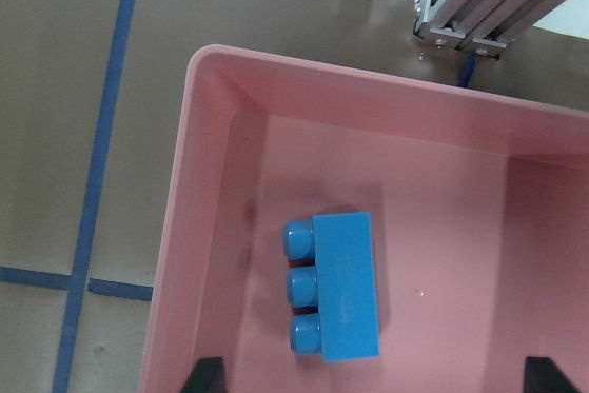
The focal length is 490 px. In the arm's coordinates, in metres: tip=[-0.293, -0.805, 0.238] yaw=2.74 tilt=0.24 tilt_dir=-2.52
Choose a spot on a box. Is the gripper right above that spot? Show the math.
Box: pixel (523, 215)
Where the gripper would land: (331, 300)
Offset right in the picture ~ 0.151 m
Offset up in the picture ~ 0.054 m
Picture right, in the arm's axes = (cos(yaw), sin(yaw)) = (cos(2.74), sin(2.74)) = (-0.920, 0.391)
Picture up, in the arm's axes = (-sin(yaw), cos(yaw)) = (-0.391, -0.920)
Move = offset right * picture right + offset up * picture up = 0.151 * (-0.920, 0.391) + 0.054 * (-0.391, -0.920) = (-0.160, 0.009) m
New position = tip + move = (-0.293, -0.805) + (-0.160, 0.009) = (-0.453, -0.796) m
Length of the move = sqrt((-0.160)**2 + 0.009**2) = 0.160 m
Lined up (within 0.02 m)? 0.160 >= 0.02, so no
